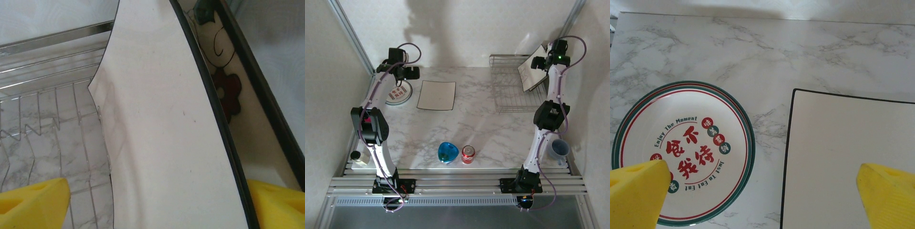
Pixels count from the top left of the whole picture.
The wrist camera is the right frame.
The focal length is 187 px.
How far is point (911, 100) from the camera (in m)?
0.310
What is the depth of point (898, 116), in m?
0.303
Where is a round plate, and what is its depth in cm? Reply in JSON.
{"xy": [681, 152], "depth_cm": 25.8}
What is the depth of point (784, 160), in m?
0.287
